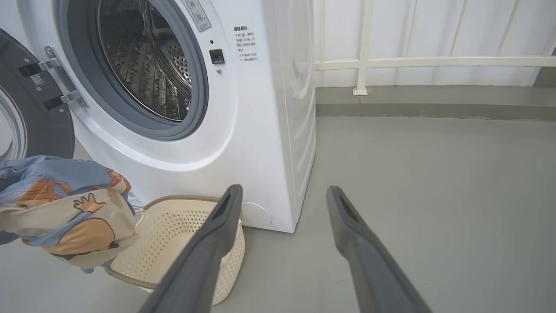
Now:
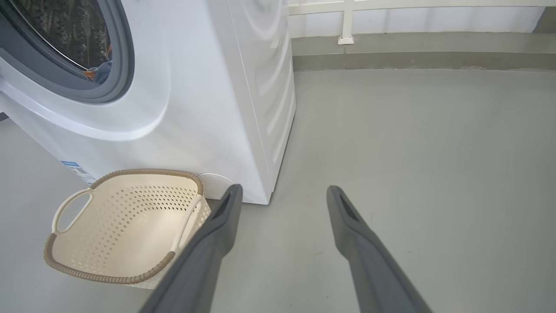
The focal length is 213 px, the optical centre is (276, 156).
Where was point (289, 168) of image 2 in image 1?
[312, 202]
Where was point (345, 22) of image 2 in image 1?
[360, 77]
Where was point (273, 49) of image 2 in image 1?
[305, 102]
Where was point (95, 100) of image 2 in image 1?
[167, 138]
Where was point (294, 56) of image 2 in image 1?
[316, 104]
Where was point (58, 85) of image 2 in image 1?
[136, 124]
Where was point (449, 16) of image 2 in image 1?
[453, 73]
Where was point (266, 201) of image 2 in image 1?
[291, 230]
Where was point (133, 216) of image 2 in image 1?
[171, 237]
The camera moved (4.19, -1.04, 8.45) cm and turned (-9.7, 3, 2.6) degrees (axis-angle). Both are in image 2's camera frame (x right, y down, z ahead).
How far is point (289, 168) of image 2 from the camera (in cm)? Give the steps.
Same point in image 1: (312, 202)
Lens distortion: small
Without the rotation = (312, 202) rotated by (9.7, -3, -2.6) degrees = (301, 164)
Disparity in x = 301 − 289 = 12 px
Pixels from centre = 301 − 276 = 25 px
Depth = (focal length × move right − pixels from centre × move ahead) ÷ disparity = (213 × 4.19 − 25 × 8.45) ÷ 12 = (892.47 − 211.25) ÷ 12 = 681.22 ÷ 12 = 56.8 cm
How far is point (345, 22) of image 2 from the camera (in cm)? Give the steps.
Same point in image 1: (360, 77)
Lens distortion: small
Without the rotation = (360, 77) rotated by (9.7, -3, -2.6) degrees = (349, 31)
Disparity in y = 31 − 22 = 9 px, too small to triangulate
Depth by eye ≈ 82.7 cm
